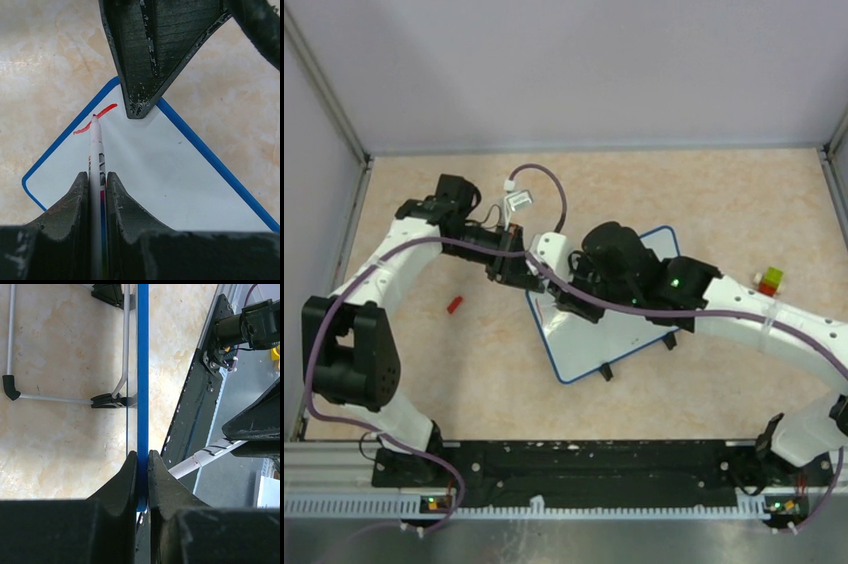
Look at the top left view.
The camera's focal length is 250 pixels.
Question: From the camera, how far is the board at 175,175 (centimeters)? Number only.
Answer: 21.3

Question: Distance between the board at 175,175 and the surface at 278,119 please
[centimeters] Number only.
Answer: 28.4

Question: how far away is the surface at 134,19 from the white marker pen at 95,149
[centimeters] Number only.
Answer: 7.8

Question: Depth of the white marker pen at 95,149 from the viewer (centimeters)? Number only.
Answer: 15.3

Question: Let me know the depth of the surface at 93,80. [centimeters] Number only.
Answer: 35.2

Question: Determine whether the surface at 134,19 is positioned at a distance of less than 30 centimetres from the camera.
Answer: Yes

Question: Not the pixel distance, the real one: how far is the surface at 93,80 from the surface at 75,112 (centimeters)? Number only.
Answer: 5.2

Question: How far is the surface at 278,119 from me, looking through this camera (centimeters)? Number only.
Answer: 42.0

